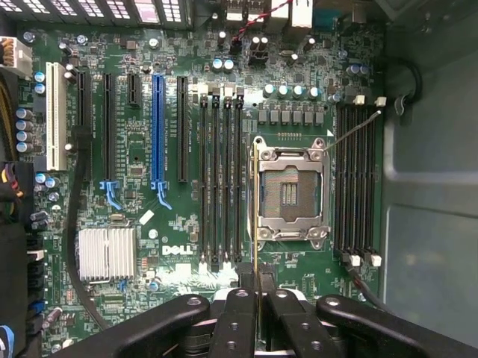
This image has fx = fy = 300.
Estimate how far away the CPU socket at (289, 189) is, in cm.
27.1
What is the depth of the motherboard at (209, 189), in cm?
26.3
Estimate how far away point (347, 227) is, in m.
0.272
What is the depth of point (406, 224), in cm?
24.9
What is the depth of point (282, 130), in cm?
26.7
